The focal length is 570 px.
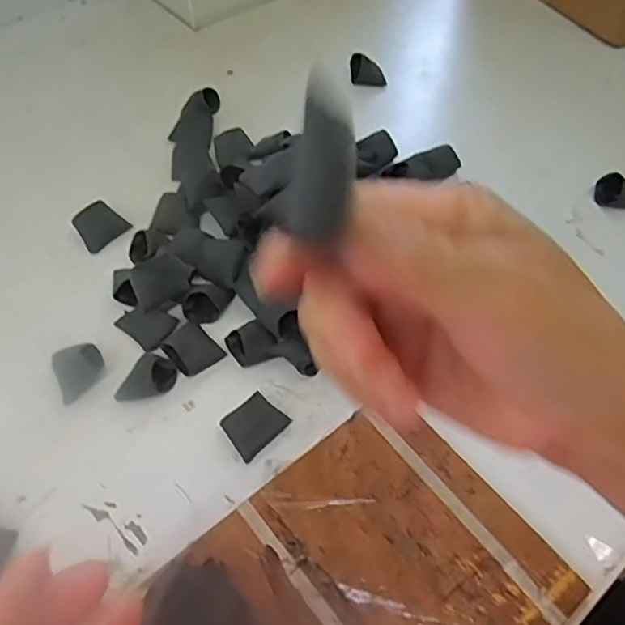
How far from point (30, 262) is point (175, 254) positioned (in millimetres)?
163

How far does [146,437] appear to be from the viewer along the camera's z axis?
0.416 meters

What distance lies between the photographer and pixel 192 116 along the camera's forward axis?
0.600 meters

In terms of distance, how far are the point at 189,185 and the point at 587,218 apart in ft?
1.223

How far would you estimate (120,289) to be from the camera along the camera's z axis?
48.0cm

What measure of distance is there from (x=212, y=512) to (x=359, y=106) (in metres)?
0.492

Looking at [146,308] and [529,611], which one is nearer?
[529,611]

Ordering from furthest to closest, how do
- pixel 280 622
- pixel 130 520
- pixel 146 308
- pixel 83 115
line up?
pixel 83 115
pixel 146 308
pixel 130 520
pixel 280 622

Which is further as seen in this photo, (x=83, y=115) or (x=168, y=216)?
(x=83, y=115)

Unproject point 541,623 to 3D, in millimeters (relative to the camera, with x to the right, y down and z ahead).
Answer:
(136, 185, 341)

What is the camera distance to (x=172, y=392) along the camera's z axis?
436mm

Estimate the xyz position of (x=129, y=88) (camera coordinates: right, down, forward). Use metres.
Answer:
(-0.215, -0.262, 0.672)

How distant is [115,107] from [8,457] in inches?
16.54

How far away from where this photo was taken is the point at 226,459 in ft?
1.330

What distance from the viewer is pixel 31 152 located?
24.74 inches

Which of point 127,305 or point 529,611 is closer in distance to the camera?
point 529,611

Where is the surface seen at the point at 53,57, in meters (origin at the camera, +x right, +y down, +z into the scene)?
(-0.319, -0.315, 0.709)

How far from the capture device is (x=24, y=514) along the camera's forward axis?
14.98 inches

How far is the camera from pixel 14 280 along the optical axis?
1.737ft

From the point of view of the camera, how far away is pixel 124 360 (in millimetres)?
446

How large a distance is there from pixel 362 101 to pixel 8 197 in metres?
0.402

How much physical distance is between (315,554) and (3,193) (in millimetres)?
490

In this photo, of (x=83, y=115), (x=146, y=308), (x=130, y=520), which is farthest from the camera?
(x=83, y=115)
